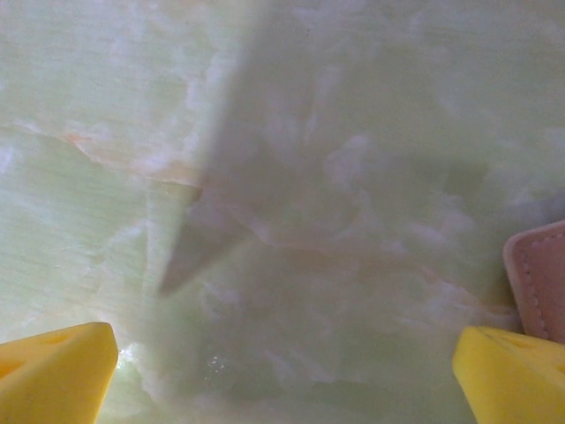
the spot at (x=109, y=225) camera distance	10.2 cm
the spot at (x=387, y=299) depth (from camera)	9.4 cm
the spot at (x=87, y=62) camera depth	10.1 cm
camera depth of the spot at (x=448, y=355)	9.3 cm
